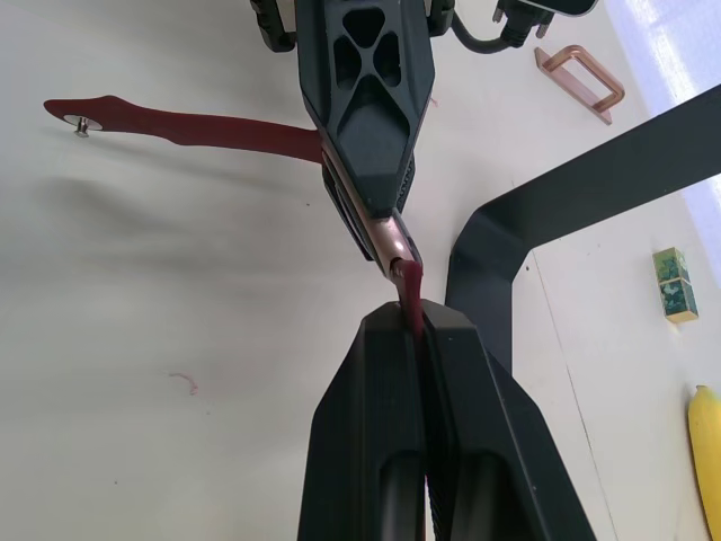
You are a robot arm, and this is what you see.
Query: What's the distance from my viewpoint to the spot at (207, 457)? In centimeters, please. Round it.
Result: 14 cm.
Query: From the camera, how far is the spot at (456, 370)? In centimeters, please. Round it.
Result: 7 cm.
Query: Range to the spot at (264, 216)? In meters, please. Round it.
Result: 0.19 m.
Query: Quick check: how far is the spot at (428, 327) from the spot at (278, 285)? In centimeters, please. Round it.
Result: 11 cm.
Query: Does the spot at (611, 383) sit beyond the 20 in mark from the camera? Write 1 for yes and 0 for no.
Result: 0
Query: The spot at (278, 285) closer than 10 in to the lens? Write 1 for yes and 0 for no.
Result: 1
